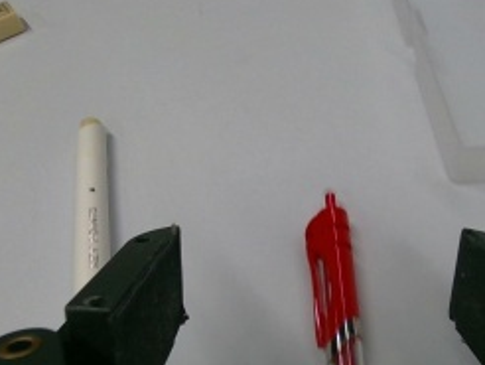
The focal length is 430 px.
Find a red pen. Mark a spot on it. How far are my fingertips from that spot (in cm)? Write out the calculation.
Where the fingertips would meet: at (309, 247), depth ≈ 11.2 cm
Red pen: at (326, 235), depth ≈ 15.5 cm
Forward = object depth - fingertip depth = 15.5 - 11.2 = 4.3 cm
Right of the fingertips ≈ 1.0 cm
Down from the fingertips ≈ -0.2 cm
Distance = sqrt(forward^2 + right^2 + down^2) = sqrt(4.3^2 + 1.0^2 + (-0.2)^2) = 4.4 cm
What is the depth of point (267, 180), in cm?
18.1
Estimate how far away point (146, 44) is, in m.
0.251
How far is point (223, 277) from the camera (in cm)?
15.7
